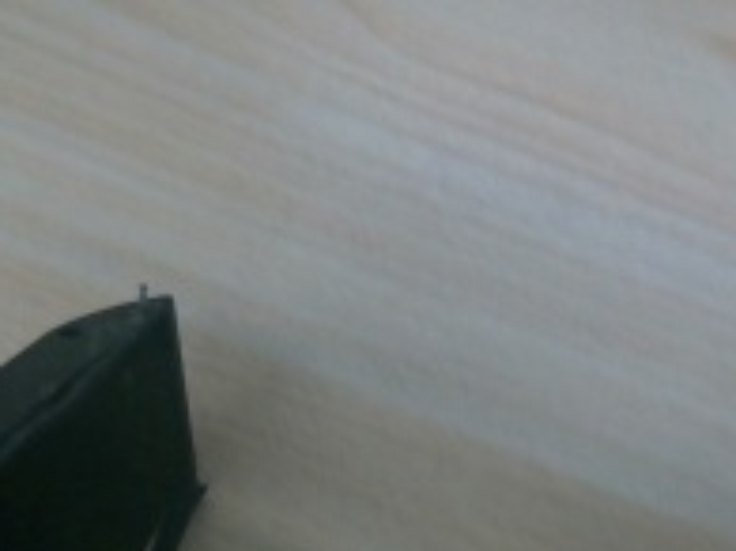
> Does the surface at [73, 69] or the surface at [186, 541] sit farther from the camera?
surface at [73, 69]
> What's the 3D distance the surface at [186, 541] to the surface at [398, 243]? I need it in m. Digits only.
0.045
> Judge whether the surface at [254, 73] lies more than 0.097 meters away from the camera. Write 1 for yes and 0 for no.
1
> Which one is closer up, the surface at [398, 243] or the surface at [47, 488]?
surface at [47, 488]
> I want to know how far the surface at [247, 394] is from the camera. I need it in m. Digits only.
0.106
